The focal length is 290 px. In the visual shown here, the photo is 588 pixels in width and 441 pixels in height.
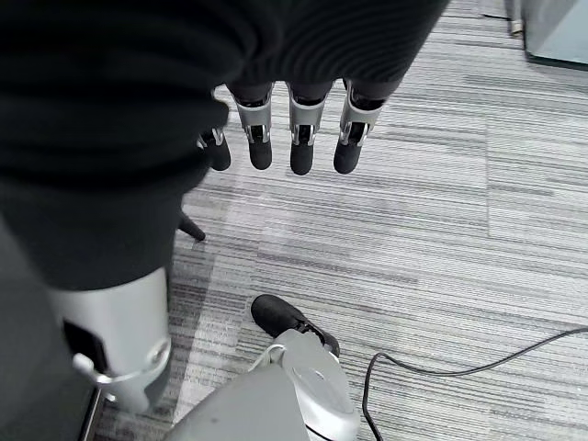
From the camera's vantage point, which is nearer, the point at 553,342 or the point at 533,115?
the point at 553,342

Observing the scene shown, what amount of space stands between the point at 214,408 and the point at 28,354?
18.1 centimetres

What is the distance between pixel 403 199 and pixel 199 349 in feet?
1.639

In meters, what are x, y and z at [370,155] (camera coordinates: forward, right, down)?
(0.639, 0.201, -0.174)

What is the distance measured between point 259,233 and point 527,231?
517 mm

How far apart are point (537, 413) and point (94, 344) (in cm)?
66.1

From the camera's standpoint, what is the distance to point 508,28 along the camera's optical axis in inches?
27.72

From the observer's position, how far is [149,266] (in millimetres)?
69

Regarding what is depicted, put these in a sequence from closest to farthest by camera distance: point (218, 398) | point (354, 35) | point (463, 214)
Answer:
point (354, 35)
point (218, 398)
point (463, 214)

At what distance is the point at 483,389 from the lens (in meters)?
0.482

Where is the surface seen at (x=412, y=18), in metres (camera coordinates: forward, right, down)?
(0.069, 0.031, -0.051)

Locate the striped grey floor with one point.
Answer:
(478, 184)

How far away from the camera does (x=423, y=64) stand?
699 millimetres

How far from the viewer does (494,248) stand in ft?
1.802

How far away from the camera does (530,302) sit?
1.689 ft

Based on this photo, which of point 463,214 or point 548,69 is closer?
point 463,214

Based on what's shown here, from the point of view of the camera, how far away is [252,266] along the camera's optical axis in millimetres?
588

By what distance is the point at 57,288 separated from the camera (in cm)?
6.2
